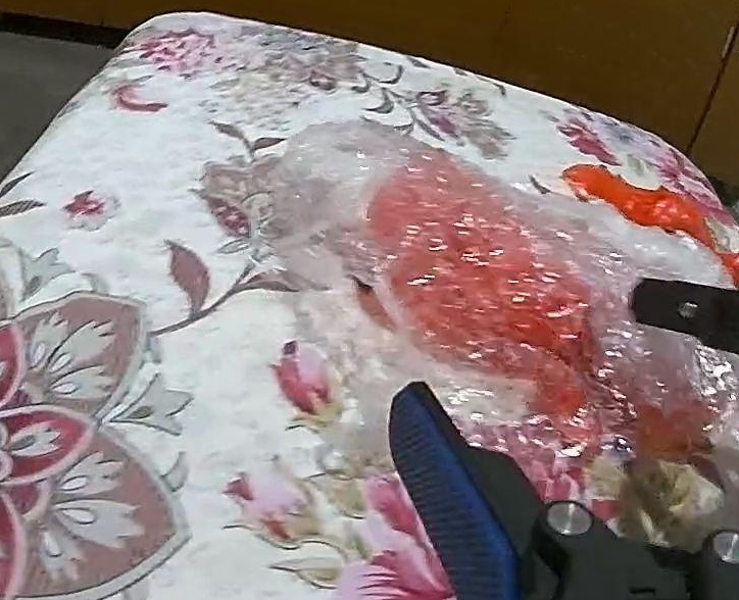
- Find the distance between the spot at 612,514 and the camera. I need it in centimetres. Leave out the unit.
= 22.0
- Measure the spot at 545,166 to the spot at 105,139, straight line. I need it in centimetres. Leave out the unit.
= 30.9
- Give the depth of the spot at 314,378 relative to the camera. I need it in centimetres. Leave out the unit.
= 22.8
